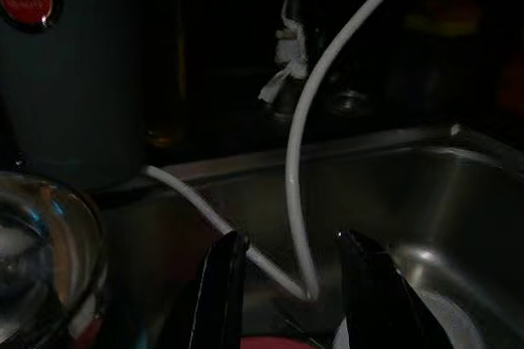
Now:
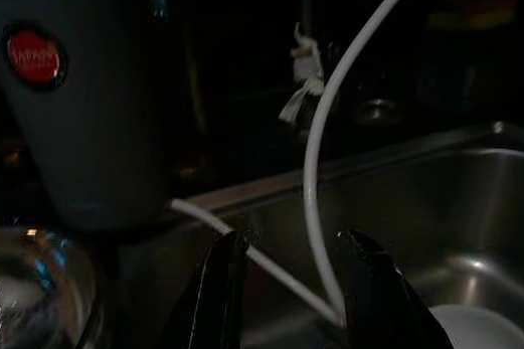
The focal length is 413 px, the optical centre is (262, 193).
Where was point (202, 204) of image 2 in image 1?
[177, 174]
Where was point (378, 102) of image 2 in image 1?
[351, 93]
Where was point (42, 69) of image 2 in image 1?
[32, 9]
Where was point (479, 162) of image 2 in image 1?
[436, 160]
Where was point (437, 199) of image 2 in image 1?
[396, 191]
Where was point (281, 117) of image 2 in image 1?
[260, 96]
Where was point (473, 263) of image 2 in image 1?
[421, 253]
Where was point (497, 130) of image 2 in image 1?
[454, 131]
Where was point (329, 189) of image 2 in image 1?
[300, 171]
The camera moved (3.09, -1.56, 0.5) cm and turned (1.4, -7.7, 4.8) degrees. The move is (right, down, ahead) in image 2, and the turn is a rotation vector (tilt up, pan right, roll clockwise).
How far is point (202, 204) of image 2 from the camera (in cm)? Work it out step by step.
Same point in image 1: (177, 174)
Lens distortion: small
Corrected for the turn = (177, 174) rotated by (-1.4, 7.7, -4.8) degrees = (233, 189)
Parallax in x = 233 - 202 = 31 px
Pixels from centre = 233 - 262 = -29 px
Depth = (focal length * move right - pixels from centre * move ahead) / parallax = (413 * 3.09 - (-29) * 0.5) / 31 = (1276.17 - (-14.5)) / 31 = 1290.67 / 31 = 41.6 cm
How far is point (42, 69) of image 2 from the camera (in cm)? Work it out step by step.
Same point in image 1: (32, 9)
Lens distortion: small
Corrected for the turn = (32, 9) rotated by (-1.4, 7.7, -4.8) degrees = (89, 48)
Parallax in x = 89 - 42 = 47 px
Pixels from centre = 89 - 262 = -173 px
Depth = (focal length * move right - pixels from centre * move ahead) / parallax = (413 * 3.09 - (-173) * 0.5) / 47 = (1276.17 - (-86.5)) / 47 = 1362.67 / 47 = 29.0 cm
